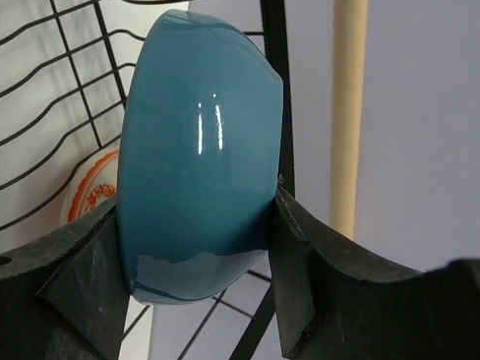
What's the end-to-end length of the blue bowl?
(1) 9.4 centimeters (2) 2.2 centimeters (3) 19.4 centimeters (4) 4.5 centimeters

1

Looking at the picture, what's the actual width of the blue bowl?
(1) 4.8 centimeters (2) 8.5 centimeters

1

